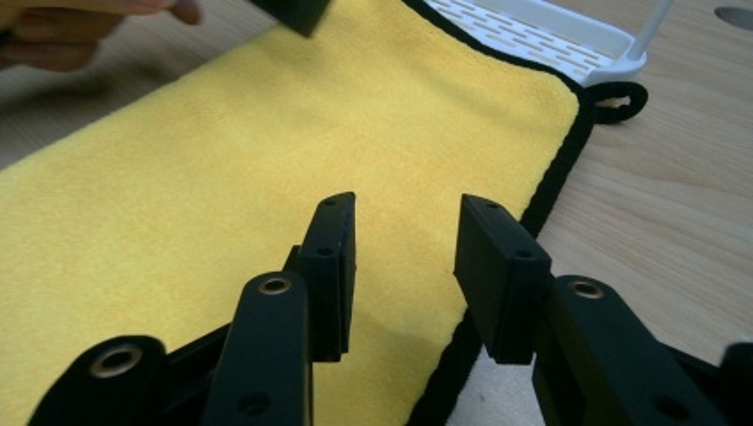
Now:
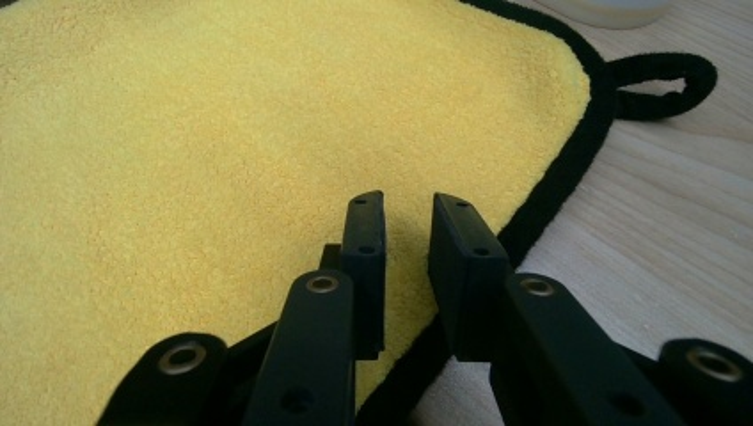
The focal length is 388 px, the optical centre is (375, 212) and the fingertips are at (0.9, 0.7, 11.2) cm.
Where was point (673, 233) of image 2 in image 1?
[651, 245]
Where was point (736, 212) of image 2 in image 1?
[690, 230]
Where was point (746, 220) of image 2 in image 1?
[698, 236]
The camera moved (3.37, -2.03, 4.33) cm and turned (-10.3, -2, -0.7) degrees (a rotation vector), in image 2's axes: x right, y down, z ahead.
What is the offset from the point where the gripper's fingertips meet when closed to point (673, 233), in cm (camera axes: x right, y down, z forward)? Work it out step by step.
Same point in image 1: (651, 245)
Lens distortion: small
Without the rotation = (651, 245) rotated by (10.3, 2, 0.7) degrees = (672, 179)
Parallax in y = 179 - 233 = -54 px
Pixels from centre = 179 - 212 = -33 px
Depth = (focal length * move down - pixels from centre * move ahead) / parallax = (388 * (-2.03) - (-33) * 4.33) / (-54) = (-787.64 - (-142.89)) / (-54) = -644.75 / (-54) = 11.9 cm
Right of the camera ~ 9.3 cm
Down from the camera ~ 0.6 cm
From the fingertips = (right, down, depth) - fingertips = (9.3, 0.6, 11.9) - (0.9, 0.7, 11.2) = (8.4, -0.1, 0.7) cm
Between the fingers? no
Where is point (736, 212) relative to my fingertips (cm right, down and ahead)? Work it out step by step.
Same point in image 1: (690, 230)
Lens distortion: small
Without the rotation = (690, 230) rotated by (10.3, 2, 0.7) degrees = (716, 164)
Parallax in y = 164 - 212 = -48 px
Pixels from centre = 164 - 212 = -48 px
Depth = (focal length * move down - pixels from centre * move ahead) / parallax = (388 * (-2.03) - (-48) * 4.33) / (-48) = (-787.64 - (-207.84)) / (-48) = -579.8 / (-48) = 12.1 cm
Right of the camera = (x - centre x) * depth / focal length = (736 - 375) * 12.1 / 388 = 11.3 cm
Down from the camera = (y - centre y) * depth / focal length = (212 - 212) * 12.1 / 388 = 0.0 cm
From the fingertips = (right, down, depth) - fingertips = (11.3, 0.0, 12.1) - (0.9, 0.7, 11.2) = (10.4, -0.7, 0.9) cm
Between the fingers? no
